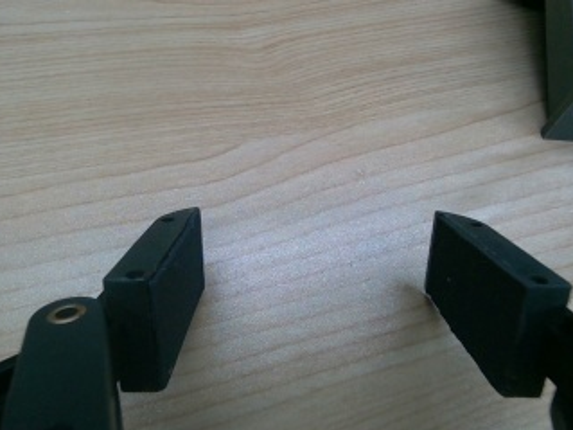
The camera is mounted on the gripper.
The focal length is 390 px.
Distance of the spot at (153, 218) from the lens?
Answer: 4.7 inches
Distance of the spot at (397, 279) from the lens?
Answer: 4.5 inches
Distance of the spot at (480, 229) from the lens?
Answer: 3.3 inches
Distance of the spot at (81, 101) from the lens?
Answer: 5.5 inches
Distance of the spot at (446, 116) from the lens?
Answer: 5.8 inches
Distance of the spot at (78, 119) from the lens?
Answer: 5.4 inches
What is the depth value of the spot at (376, 206)?
Answer: 5.0 inches
In three-dimensional space, how far apart are the spot at (480, 229) and the spot at (81, 101)?
Answer: 5.4 inches
